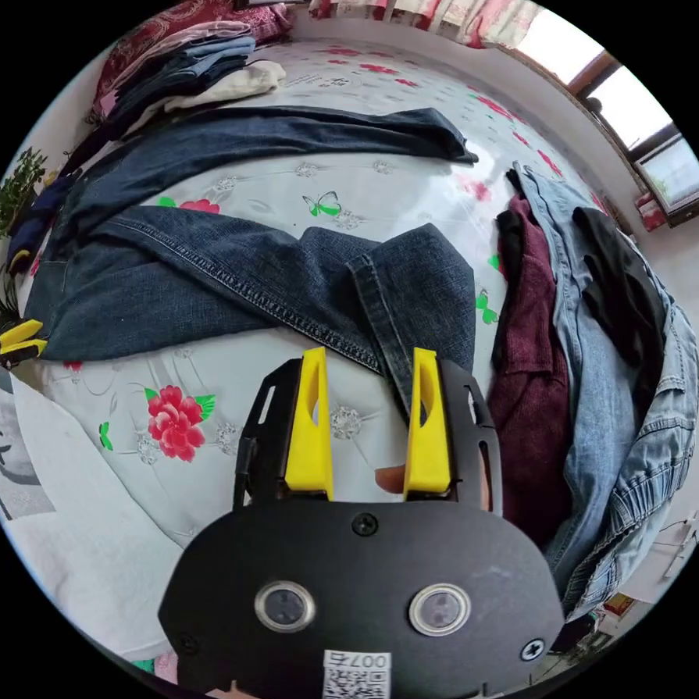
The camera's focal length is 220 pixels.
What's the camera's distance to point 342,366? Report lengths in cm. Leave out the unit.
24.8

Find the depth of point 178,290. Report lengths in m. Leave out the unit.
0.219

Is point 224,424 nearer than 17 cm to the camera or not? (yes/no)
No

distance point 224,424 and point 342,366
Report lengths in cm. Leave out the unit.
15.1

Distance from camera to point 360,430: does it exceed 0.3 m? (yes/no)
No

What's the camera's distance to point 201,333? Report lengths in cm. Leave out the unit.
22.2

